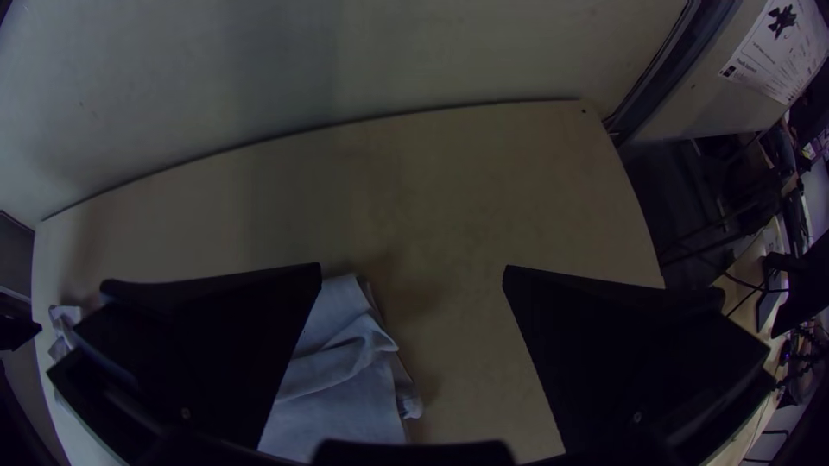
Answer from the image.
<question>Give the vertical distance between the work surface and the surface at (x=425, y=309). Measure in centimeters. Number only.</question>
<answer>0.0</answer>
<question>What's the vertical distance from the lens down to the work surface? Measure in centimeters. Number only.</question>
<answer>25.4</answer>
